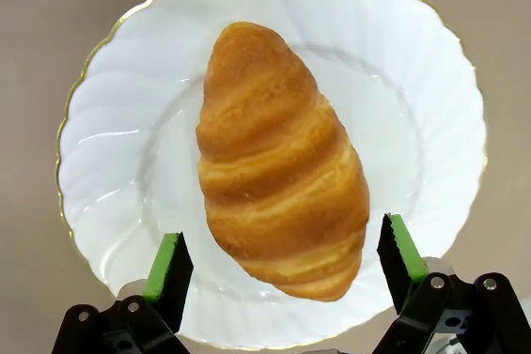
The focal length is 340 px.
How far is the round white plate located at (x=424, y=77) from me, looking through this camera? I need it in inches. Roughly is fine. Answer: 6 inches
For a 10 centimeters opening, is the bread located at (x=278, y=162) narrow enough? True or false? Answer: True
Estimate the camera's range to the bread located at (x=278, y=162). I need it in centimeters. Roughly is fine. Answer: 12 centimeters
